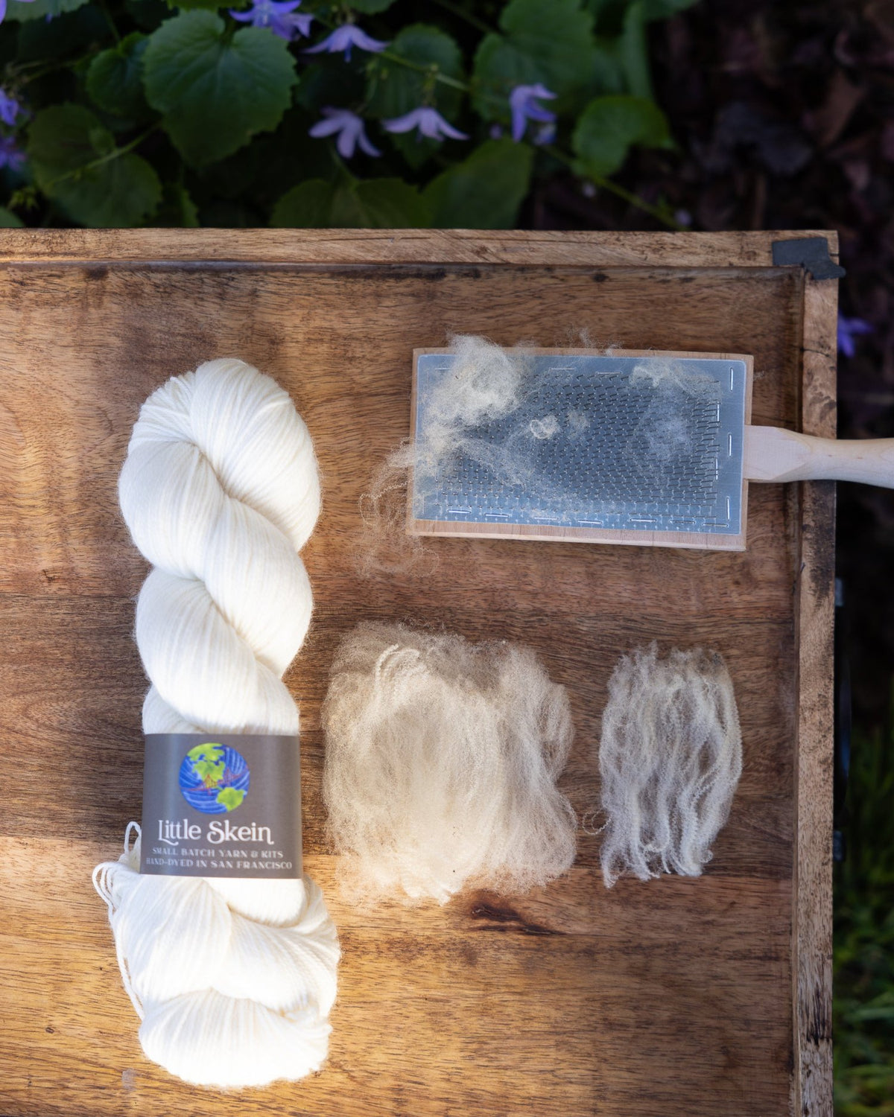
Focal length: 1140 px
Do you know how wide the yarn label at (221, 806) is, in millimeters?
66
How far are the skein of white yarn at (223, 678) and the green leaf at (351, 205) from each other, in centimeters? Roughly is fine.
26
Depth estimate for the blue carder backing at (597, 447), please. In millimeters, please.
517
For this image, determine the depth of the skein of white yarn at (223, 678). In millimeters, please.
471
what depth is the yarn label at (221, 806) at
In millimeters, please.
472
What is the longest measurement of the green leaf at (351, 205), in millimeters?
77
